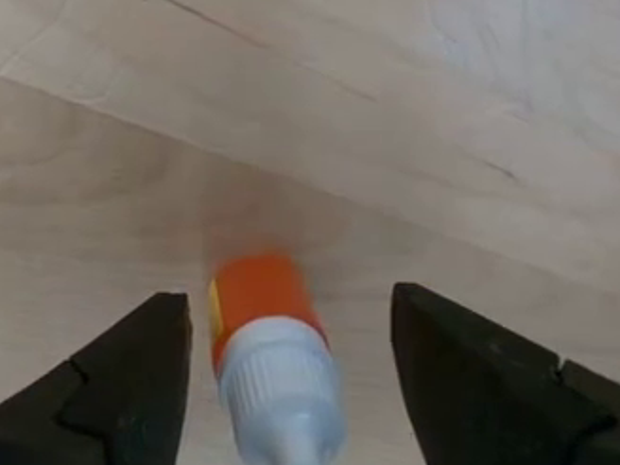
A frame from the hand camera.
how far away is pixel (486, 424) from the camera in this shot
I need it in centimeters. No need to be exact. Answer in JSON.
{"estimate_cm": 8}
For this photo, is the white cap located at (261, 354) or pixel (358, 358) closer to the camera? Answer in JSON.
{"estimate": "white cap located at (261, 354)"}
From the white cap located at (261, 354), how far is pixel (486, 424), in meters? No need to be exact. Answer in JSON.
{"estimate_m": 0.03}
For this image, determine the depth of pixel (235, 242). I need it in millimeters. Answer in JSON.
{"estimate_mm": 109}
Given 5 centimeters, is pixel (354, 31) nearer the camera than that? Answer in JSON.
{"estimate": false}
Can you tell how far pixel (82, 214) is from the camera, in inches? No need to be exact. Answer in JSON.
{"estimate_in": 4}
